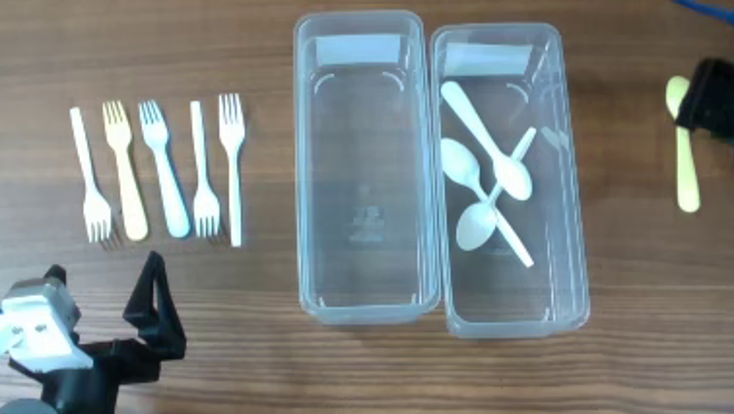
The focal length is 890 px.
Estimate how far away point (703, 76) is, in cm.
83.9
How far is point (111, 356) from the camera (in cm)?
67.6
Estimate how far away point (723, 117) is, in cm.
83.0
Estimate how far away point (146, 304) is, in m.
0.68
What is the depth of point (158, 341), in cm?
69.9
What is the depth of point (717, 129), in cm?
83.1
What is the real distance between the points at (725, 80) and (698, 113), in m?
0.04
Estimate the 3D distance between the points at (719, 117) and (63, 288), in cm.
61.8
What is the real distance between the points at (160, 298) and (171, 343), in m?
0.05
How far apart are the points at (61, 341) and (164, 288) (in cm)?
9.2
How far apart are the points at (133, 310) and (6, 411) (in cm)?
12.4
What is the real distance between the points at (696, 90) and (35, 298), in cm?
63.2
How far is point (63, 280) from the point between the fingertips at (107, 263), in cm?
4.9
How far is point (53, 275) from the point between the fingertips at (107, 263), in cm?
4.9
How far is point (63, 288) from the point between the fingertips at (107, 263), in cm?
5.0
